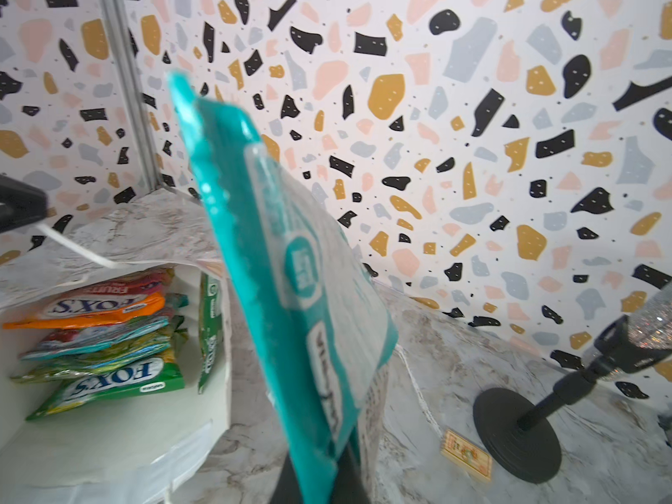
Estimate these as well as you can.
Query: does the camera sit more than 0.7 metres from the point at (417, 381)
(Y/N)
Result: N
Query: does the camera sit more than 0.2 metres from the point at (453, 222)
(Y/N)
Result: Y
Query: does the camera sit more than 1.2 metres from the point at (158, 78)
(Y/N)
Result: N
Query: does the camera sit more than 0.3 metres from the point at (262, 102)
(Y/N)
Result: Y
